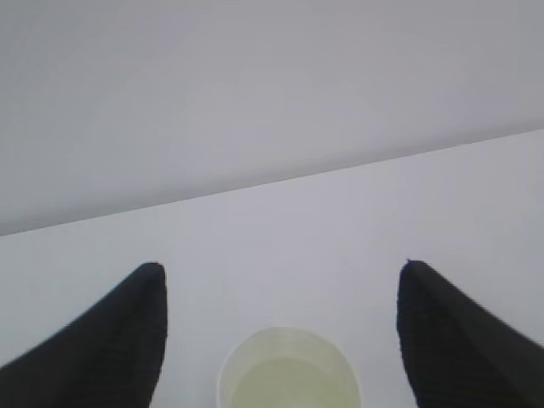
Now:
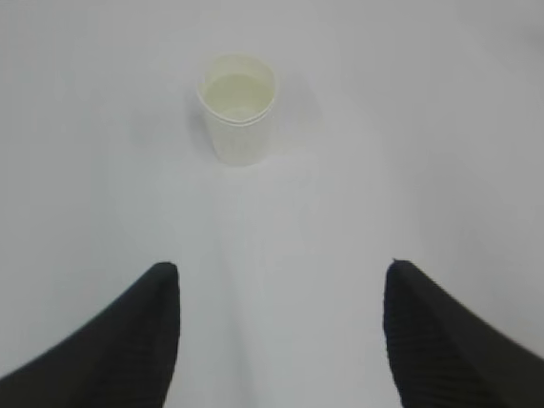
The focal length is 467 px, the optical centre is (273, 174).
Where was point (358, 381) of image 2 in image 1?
out of view
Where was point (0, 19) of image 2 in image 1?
out of view
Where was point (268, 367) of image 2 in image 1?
out of view
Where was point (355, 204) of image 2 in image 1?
out of view
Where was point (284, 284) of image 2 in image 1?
out of view
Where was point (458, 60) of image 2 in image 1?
out of view
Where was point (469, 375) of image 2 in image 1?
on the gripper
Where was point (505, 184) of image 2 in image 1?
out of view
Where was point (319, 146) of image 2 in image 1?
out of view
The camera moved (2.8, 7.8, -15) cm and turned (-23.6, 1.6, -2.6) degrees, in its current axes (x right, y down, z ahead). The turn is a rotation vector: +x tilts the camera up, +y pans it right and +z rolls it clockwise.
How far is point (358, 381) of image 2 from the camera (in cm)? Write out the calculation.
In image 1: out of view, so can't triangulate
Depth by eye: about 35.8 cm
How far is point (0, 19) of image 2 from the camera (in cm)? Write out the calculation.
In image 1: out of view, so can't triangulate
Depth by eye: about 55.6 cm
